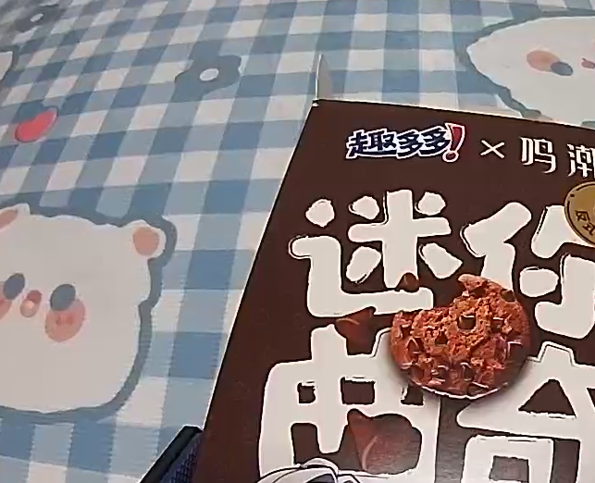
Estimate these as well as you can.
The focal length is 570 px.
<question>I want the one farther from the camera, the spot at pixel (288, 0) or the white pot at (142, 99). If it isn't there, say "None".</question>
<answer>None</answer>
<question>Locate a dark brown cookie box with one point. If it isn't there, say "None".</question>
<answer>(470, 414)</answer>
